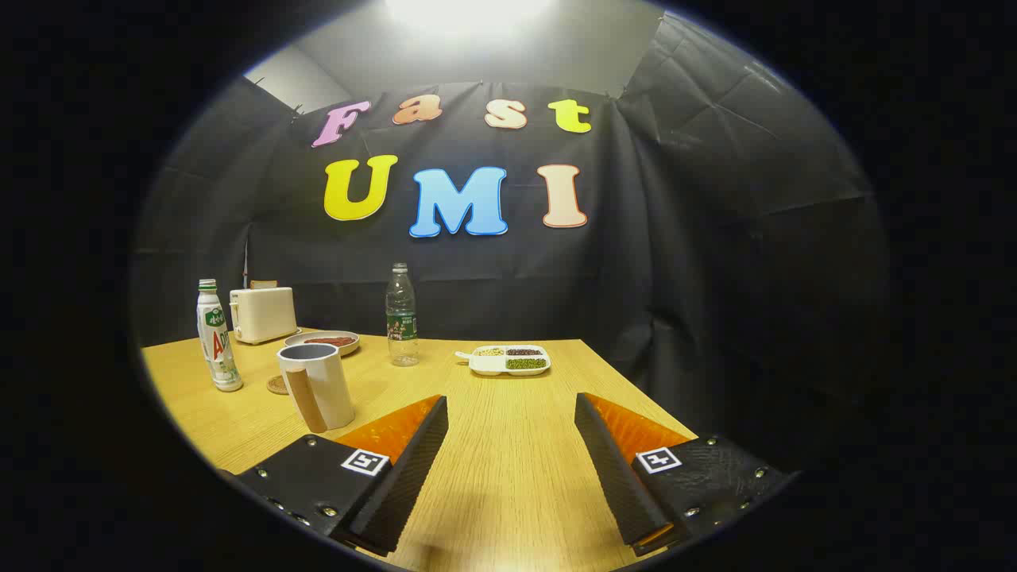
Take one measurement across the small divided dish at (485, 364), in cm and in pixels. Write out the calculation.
True size ≈ 14.8 cm
Opposite edges: (468, 361), (550, 359)
Apparent size = √((550 - 468)² + (361 - 359)²) = 82 px
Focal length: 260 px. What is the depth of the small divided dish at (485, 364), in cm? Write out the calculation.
Distance from the camera = focal length · true size / apparent size = 260 · 14.8 / 82 = 46.9 cm
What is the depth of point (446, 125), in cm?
80.1
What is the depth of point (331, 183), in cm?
77.1
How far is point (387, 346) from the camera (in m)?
0.60
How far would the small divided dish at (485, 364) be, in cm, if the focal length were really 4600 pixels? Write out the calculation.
Distance from the camera = focal length · true size / apparent size = 4600 · 14.8 / 82 = 830.2 cm
